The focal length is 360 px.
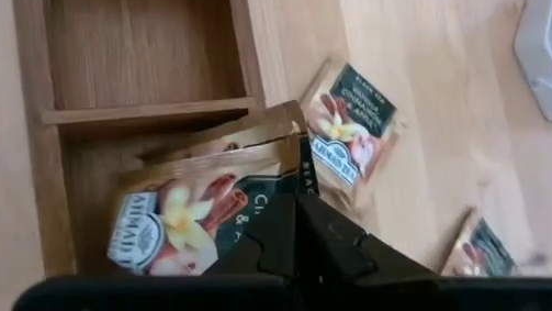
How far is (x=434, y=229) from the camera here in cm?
23.3

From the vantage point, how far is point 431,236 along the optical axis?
0.231 meters

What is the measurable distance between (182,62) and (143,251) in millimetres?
94

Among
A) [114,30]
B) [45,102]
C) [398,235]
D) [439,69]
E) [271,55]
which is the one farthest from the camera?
[439,69]

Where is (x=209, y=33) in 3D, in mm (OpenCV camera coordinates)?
(-35, -63, 179)

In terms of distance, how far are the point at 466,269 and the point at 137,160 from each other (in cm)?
21.5

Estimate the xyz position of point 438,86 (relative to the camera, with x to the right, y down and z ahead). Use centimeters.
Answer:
(11.3, -4.9, 25.2)

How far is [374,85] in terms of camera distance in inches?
8.89

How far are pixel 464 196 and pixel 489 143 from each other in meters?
0.051

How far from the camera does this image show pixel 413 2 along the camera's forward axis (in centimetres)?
25.2

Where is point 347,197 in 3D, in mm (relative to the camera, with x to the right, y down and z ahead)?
(38, 22, 197)

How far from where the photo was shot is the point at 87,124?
0.112m

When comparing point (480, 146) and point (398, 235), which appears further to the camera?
point (480, 146)

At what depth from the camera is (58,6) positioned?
149 millimetres

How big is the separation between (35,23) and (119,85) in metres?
0.054

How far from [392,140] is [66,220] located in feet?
0.588

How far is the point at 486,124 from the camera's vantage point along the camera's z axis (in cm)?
27.1

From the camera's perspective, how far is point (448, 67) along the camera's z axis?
260 millimetres

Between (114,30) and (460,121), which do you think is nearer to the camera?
(114,30)

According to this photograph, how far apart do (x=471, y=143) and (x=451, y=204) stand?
0.051 m

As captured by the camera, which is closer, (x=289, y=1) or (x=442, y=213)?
(x=289, y=1)

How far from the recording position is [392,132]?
8.69 inches

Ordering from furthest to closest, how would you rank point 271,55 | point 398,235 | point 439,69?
point 439,69
point 398,235
point 271,55
